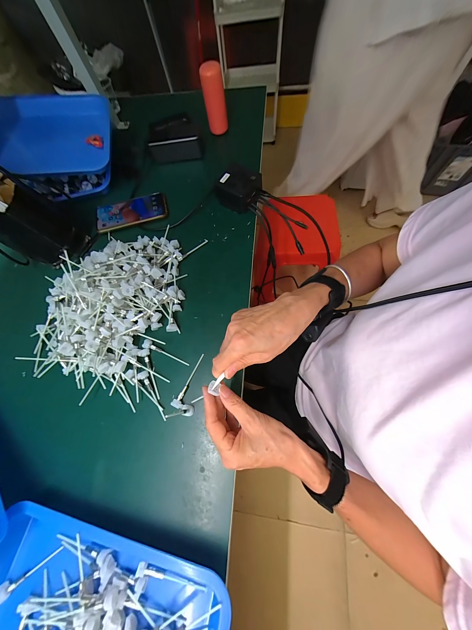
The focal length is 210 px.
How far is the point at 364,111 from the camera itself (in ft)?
2.24

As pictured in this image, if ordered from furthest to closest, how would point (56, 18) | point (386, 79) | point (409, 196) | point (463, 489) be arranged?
point (409, 196) → point (386, 79) → point (56, 18) → point (463, 489)

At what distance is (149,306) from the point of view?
1.280 feet

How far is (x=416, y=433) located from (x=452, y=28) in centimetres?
107.9

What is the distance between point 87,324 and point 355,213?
1.65 metres

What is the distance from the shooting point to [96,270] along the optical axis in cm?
37.8

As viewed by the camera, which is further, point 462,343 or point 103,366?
point 103,366

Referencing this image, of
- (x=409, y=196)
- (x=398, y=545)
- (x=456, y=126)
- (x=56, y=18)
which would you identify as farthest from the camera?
(x=456, y=126)

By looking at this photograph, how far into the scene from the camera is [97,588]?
0.27 meters

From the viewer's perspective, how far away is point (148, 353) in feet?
1.23

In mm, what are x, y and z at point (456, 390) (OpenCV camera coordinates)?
(167, 57, 157)

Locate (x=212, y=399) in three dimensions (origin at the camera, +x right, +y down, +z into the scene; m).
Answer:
(-0.029, 0.106, 0.261)

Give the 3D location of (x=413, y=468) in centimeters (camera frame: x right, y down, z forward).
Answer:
(15.4, 13.3, 18.1)

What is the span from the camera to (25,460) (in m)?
0.36

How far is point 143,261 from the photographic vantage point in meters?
0.38

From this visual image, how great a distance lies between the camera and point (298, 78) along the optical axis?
1.66m

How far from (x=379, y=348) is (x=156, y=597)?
0.42 m

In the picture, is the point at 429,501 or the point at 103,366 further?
the point at 103,366

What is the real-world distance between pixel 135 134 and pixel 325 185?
827 millimetres

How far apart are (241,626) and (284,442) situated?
1.22m

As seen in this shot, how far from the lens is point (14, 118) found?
49.8 cm

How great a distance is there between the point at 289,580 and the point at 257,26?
116.56 inches

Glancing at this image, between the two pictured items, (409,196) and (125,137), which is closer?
(125,137)
